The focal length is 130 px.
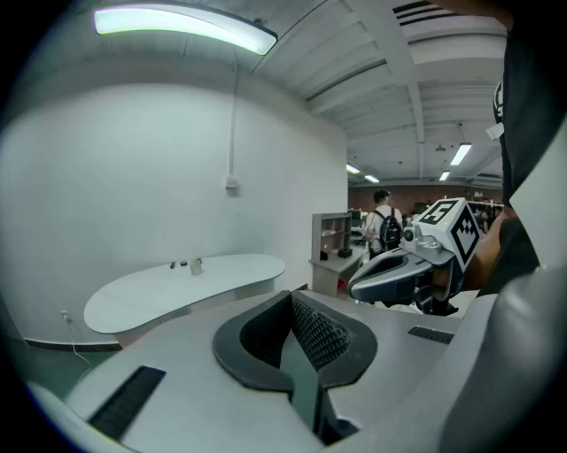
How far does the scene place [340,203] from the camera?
2.122 metres

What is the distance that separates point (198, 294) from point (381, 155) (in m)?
4.323

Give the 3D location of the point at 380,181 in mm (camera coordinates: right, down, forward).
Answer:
(3872, -1818, 4635)

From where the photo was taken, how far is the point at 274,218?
4.404 ft

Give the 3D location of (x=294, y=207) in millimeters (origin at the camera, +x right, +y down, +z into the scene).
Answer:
(104, -213, 1492)

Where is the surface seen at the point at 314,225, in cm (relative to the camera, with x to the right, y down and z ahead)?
(37.8, -1.4, 168.4)

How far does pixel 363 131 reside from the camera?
1.978m

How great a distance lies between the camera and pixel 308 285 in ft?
6.115

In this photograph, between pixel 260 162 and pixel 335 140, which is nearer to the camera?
pixel 260 162

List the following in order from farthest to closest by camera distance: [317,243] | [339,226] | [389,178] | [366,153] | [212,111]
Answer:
1. [389,178]
2. [366,153]
3. [339,226]
4. [317,243]
5. [212,111]

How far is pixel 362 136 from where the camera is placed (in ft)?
7.082

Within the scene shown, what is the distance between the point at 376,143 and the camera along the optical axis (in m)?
2.325

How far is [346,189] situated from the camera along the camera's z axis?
2206mm

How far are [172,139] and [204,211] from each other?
1.957 feet

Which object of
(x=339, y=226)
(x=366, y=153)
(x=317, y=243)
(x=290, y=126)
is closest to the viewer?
(x=290, y=126)

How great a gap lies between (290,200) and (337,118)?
1.706 meters

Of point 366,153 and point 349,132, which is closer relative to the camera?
point 349,132

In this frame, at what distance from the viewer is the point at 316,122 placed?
1547 millimetres

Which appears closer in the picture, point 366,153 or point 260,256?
point 260,256

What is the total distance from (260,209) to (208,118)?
90.9 cm

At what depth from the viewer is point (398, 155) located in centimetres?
259.5

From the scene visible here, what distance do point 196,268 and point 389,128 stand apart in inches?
127.91

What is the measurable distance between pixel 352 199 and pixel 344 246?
11.116ft
